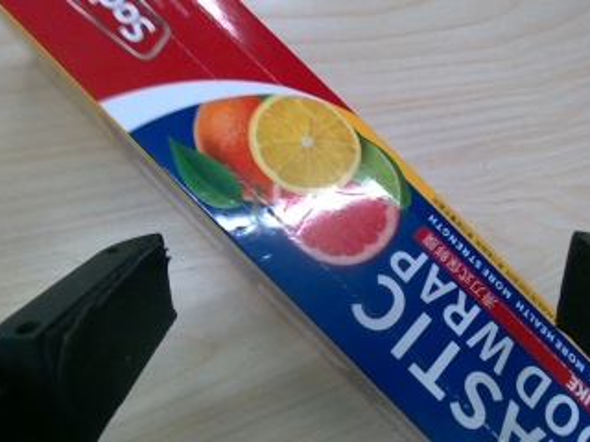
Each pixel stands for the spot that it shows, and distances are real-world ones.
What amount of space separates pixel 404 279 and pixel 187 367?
0.08 metres

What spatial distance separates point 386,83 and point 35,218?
0.15 metres

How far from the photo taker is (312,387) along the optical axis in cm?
14.4

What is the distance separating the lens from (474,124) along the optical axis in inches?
7.19

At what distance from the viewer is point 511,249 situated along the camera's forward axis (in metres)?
0.17

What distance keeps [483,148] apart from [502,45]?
62 millimetres

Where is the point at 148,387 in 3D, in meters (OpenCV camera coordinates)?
(-0.048, 0.055, 0.136)

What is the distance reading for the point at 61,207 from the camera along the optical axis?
0.15m

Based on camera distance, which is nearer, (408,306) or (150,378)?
(408,306)

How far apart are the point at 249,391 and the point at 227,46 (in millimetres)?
111

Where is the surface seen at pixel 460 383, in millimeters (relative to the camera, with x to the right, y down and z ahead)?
(41, 40, 95)

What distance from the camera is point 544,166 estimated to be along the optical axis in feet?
0.60

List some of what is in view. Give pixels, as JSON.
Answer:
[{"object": "box", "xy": [321, 194]}]

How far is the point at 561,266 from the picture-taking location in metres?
0.17

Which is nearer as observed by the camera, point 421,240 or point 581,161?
point 421,240

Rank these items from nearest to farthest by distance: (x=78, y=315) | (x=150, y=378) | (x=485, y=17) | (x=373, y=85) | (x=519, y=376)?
(x=78, y=315)
(x=519, y=376)
(x=150, y=378)
(x=373, y=85)
(x=485, y=17)

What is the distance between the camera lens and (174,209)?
15.3cm

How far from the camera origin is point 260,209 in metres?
0.10
